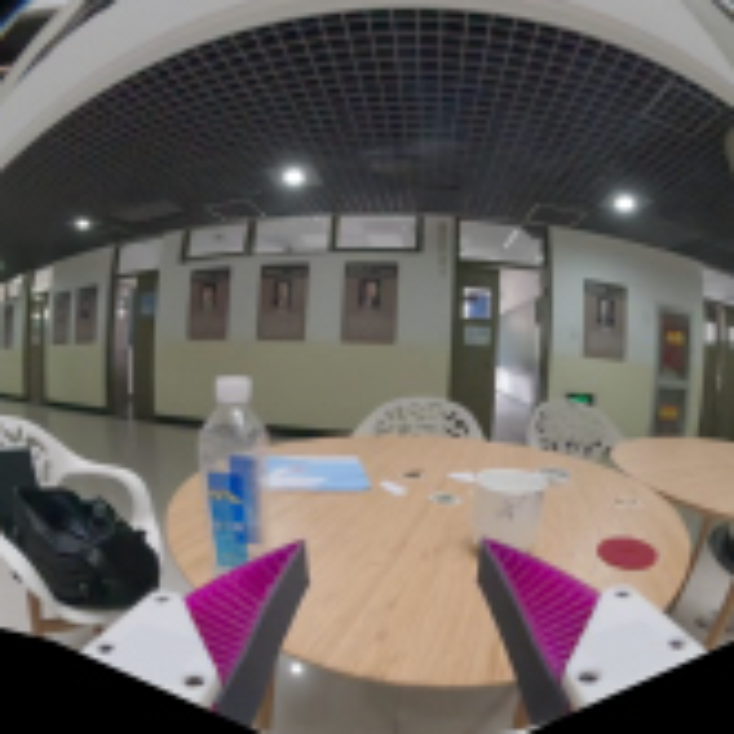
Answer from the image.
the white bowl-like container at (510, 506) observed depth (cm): 38
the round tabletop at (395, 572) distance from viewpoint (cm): 38
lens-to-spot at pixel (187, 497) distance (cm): 56
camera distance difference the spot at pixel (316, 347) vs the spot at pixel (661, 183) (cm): 197
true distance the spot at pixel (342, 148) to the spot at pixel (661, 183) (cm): 264
